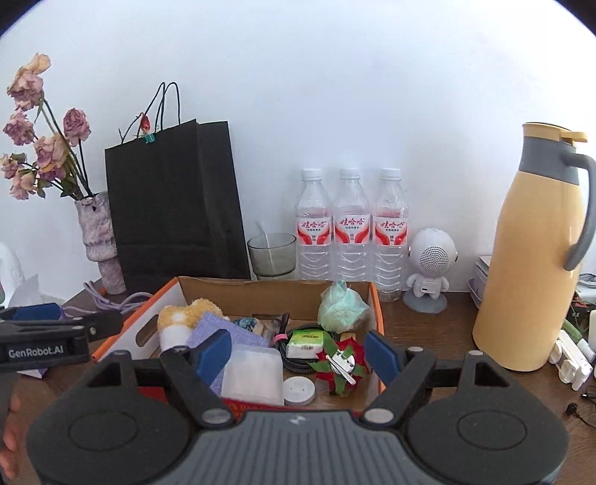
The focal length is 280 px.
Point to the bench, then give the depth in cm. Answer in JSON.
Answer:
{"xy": [428, 332], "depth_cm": 38.1}

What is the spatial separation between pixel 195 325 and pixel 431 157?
1.483ft

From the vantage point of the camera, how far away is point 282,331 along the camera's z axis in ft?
1.237

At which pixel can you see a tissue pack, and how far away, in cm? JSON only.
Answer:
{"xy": [306, 342], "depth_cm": 32.7}

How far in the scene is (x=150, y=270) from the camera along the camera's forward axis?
0.481 m

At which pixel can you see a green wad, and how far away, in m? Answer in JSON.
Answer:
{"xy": [341, 304], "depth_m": 0.346}

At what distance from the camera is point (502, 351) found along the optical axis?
0.283 meters

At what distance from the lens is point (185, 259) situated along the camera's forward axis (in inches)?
17.66

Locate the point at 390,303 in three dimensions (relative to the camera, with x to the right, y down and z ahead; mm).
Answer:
(159, 61, 464)

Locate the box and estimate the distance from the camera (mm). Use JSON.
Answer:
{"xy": [375, 298], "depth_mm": 348}

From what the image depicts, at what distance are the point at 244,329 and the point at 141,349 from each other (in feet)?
0.518

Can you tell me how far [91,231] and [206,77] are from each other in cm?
39.6

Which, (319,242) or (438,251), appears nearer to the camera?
(438,251)

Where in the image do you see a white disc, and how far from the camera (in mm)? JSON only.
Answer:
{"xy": [298, 390], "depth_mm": 294}

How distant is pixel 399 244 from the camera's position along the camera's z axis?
0.417 meters

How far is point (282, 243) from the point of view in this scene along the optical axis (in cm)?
50.5

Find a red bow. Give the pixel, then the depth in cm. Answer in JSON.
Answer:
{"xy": [344, 363], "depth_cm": 28.7}

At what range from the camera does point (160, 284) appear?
48.6cm

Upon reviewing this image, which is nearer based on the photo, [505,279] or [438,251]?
[505,279]

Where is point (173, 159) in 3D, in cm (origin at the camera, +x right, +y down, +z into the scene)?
(-19.8, -17.2, 38.1)

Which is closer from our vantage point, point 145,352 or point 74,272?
point 145,352

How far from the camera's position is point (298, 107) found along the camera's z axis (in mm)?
412

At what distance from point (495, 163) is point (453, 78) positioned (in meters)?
0.163
